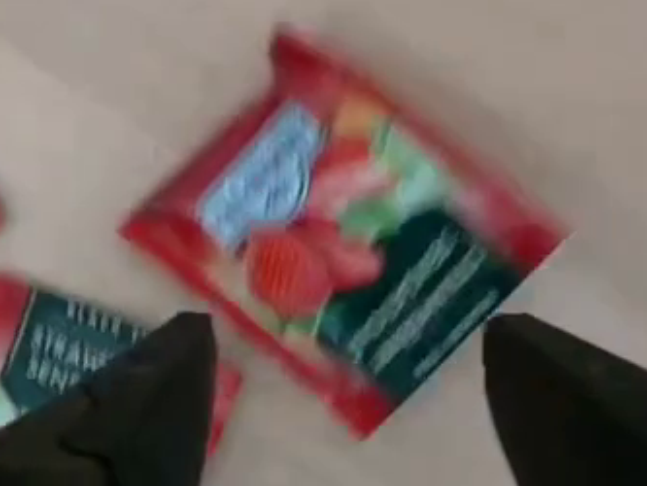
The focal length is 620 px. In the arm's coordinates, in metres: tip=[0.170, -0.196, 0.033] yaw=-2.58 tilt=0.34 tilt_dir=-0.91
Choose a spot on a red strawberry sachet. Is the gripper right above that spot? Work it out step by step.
Red strawberry sachet: pixel (342, 278)
Going straight down, the gripper lands at: (338, 287)
Offset right in the picture ≈ 0.001 m
Offset up in the picture ≈ 0.002 m
Picture right, in the arm's axes = (cos(yaw), sin(yaw)) = (cos(-2.58), sin(-2.58)) = (-0.846, -0.533)
Picture up, in the arm's axes = (-sin(yaw), cos(yaw)) = (0.533, -0.846)
Move = offset right × picture right + offset up × picture up = 0.001 × (-0.846, -0.533) + 0.002 × (0.533, -0.846) = (0.000, -0.002) m
New position = tip + move = (0.170, -0.196) + (0.000, -0.002) = (0.170, -0.198) m
Distance to move = √(0.000² + (-0.002)²) = 0.002 m
Lined up (within 0.02 m)? 0.002 < 0.02, so yes
